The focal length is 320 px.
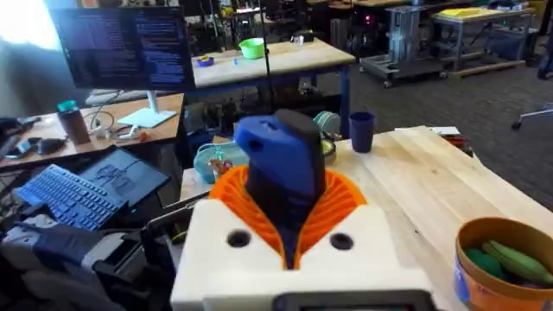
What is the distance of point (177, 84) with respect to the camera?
57.33 inches

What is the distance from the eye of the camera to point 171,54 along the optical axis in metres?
1.401

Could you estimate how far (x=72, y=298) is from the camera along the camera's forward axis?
0.447 meters

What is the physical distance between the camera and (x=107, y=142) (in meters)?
1.424

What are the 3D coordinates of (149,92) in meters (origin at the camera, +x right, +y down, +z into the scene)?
(-0.660, -0.293, 1.596)

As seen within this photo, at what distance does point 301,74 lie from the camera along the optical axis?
2216mm

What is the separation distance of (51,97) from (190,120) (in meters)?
1.307

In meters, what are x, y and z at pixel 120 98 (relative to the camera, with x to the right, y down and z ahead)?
(-1.020, -0.336, 2.013)

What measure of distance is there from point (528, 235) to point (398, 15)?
388.6cm

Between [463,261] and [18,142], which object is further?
[18,142]

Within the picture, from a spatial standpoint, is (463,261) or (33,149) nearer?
(463,261)

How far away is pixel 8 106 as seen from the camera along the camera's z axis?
8.269 ft

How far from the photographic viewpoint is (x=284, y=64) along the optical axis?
2.273 m

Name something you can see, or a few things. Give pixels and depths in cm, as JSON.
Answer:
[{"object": "vegetable", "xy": [510, 258], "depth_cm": 50.3}]

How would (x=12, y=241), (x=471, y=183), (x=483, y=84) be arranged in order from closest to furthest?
(x=12, y=241)
(x=471, y=183)
(x=483, y=84)

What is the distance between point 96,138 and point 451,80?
3703mm

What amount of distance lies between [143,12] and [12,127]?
1.029m

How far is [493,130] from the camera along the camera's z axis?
2.625 m
